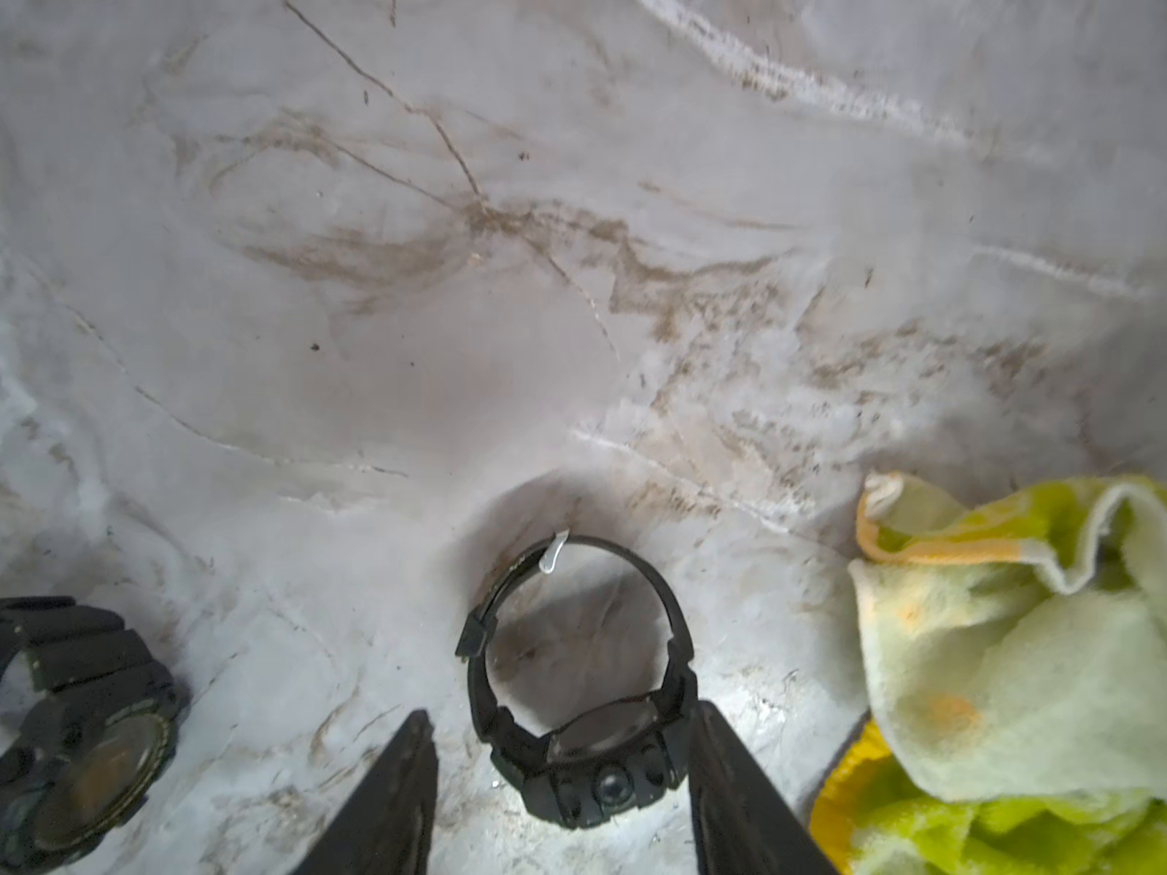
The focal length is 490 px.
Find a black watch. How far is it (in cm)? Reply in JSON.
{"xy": [602, 767], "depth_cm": 13.4}
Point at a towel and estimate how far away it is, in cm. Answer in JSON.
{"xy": [1059, 615], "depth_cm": 13.9}
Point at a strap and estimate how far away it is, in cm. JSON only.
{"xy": [76, 642], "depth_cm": 15.3}
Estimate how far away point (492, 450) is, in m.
0.178
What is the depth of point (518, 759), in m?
0.147
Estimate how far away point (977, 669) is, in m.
0.149
